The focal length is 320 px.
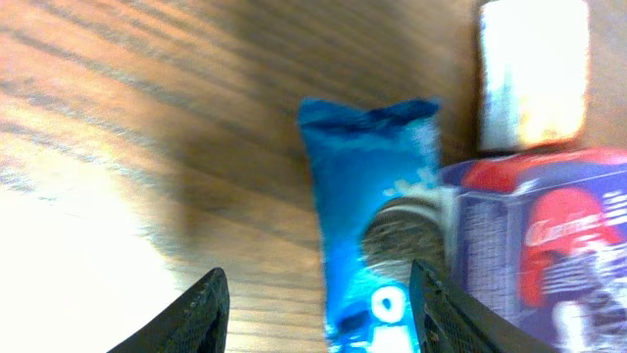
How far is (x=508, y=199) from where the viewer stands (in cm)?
12.1

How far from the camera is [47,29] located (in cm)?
10.2

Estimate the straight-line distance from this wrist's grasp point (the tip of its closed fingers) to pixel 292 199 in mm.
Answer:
51

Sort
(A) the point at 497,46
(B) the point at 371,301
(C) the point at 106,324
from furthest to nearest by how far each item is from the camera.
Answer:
(A) the point at 497,46
(B) the point at 371,301
(C) the point at 106,324

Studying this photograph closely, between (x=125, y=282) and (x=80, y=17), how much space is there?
0.09 m

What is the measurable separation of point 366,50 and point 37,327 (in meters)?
0.17

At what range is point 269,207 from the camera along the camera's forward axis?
0.443 feet

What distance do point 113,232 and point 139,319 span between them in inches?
1.35

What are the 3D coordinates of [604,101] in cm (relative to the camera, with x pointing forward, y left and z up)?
(22.6, -21.1, 5.3)

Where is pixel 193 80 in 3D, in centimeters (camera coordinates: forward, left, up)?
(12.0, 4.4, 3.6)

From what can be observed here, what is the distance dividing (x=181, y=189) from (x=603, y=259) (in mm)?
160

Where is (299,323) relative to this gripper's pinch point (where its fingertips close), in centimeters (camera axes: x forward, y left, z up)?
(4.9, 0.5, -3.2)

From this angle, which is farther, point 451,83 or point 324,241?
point 451,83

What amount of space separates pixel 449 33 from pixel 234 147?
5.02 inches

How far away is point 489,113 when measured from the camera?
16.0 cm

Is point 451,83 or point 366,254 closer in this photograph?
point 366,254

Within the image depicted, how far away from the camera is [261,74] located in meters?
0.13

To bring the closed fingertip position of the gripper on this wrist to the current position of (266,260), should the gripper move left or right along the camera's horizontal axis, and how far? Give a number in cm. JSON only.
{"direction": "left", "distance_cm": 1.8}

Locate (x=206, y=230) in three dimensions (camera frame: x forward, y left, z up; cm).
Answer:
(12.5, 4.1, -2.2)

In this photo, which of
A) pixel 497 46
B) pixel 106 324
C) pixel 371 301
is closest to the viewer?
pixel 106 324

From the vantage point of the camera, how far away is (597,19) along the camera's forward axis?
21.6cm

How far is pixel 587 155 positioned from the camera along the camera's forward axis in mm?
129

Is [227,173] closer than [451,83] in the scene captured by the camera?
Yes

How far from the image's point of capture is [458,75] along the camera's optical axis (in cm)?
17.1

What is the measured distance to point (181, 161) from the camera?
12.0cm

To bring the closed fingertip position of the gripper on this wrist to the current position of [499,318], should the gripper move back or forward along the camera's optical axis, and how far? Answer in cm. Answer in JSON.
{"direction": "back", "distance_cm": 3.3}

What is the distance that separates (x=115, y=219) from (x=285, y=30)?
98mm
